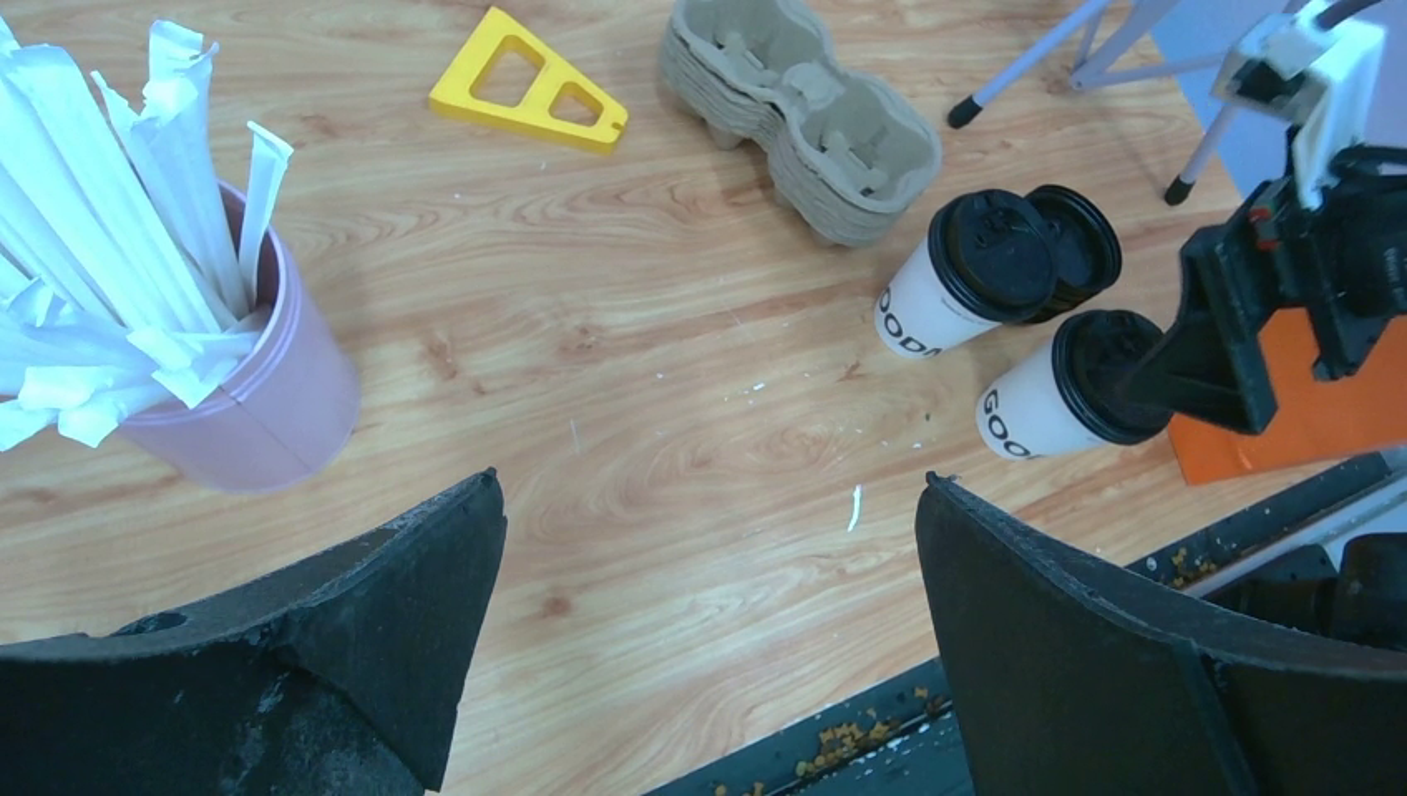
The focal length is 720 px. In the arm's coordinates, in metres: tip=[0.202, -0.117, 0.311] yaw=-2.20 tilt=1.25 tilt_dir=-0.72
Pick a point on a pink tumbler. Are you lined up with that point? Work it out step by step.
Pink tumbler: at (266, 431)
Going straight down, the gripper lands at: (579, 604)
Offset right in the image ≈ -0.154 m
Offset up in the image ≈ 0.064 m
Image right, in the arm's axes = (cos(yaw), sin(yaw)) = (cos(-2.20), sin(-2.20)) = (-0.589, -0.808)
Image up, in the arm's axes = (-sin(yaw), cos(yaw)) = (0.808, -0.589)
Move = offset right · image right + offset up · image up = -0.154 · (-0.589, -0.808) + 0.064 · (0.808, -0.589) = (0.142, 0.087) m
New position = tip + move = (0.202, -0.117) + (0.142, 0.087) = (0.344, -0.030) m
Length of the move = √(0.142² + 0.087²) = 0.167 m
Lined up (within 0.02 m)? 0.167 ≥ 0.02, so no
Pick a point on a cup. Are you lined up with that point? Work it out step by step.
Cup: at (1052, 410)
Going straight down, the gripper lands at: (579, 604)
Offset right in the image ≈ 0.283 m
Offset up in the image ≈ 0.121 m
Image right, in the arm's axes = (cos(yaw), sin(yaw)) = (cos(-2.20), sin(-2.20)) = (-0.589, -0.808)
Image up, in the arm's axes = (-sin(yaw), cos(yaw)) = (0.808, -0.589)
Move = offset right · image right + offset up · image up = 0.283 · (-0.589, -0.808) + 0.121 · (0.808, -0.589) = (-0.069, -0.300) m
New position = tip + move = (0.202, -0.117) + (-0.069, -0.300) = (0.133, -0.417) m
Length of the move = √((-0.069)² + (-0.300)²) = 0.308 m
Lined up (within 0.02 m)? 0.308 ≥ 0.02, so no
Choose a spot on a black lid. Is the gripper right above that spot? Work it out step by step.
Black lid: at (1105, 339)
Going straight down, the gripper lands at: (579, 604)
Offset right in the image ≈ 0.301 m
Offset up in the image ≈ 0.157 m
Image right, in the arm's axes = (cos(yaw), sin(yaw)) = (cos(-2.20), sin(-2.20)) = (-0.589, -0.808)
Image up, in the arm's axes = (-sin(yaw), cos(yaw)) = (0.808, -0.589)
Move = offset right · image right + offset up · image up = 0.301 · (-0.589, -0.808) + 0.157 · (0.808, -0.589) = (-0.050, -0.336) m
New position = tip + move = (0.202, -0.117) + (-0.050, -0.336) = (0.152, -0.453) m
Length of the move = √((-0.050)² + (-0.336)²) = 0.340 m
Lined up (within 0.02 m)? 0.340 ≥ 0.02, so no
